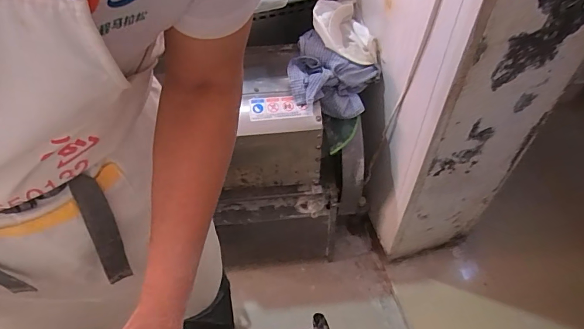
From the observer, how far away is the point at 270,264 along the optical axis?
4.550 ft

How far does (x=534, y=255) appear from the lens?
1.620m

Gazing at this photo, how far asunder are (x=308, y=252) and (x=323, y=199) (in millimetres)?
251

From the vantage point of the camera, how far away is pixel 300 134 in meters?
0.958

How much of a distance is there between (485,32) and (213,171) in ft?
1.636

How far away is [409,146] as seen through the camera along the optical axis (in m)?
0.938

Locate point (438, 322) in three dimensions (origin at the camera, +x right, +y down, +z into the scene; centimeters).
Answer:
(46.1, 49.8, 123.9)

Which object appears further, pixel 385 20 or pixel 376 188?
pixel 376 188

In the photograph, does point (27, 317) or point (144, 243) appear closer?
point (144, 243)

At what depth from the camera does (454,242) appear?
1338mm

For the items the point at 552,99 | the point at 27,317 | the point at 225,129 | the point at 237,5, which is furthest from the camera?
the point at 552,99

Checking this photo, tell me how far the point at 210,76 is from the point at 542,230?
1.681m

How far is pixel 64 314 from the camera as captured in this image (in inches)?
27.02

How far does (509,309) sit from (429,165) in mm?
677

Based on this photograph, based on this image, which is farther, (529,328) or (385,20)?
(529,328)

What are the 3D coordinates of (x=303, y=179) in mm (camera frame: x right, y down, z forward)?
(32, 41, 1093)

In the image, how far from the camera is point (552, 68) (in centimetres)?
74.6

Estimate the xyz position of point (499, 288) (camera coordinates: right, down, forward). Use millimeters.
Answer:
(882, 526, 1676)

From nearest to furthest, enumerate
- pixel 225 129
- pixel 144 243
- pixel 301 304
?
pixel 225 129, pixel 144 243, pixel 301 304

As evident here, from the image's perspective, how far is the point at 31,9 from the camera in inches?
7.58

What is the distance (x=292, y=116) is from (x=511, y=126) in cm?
49.0

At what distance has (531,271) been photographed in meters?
1.614

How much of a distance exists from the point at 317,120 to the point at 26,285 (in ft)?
2.105
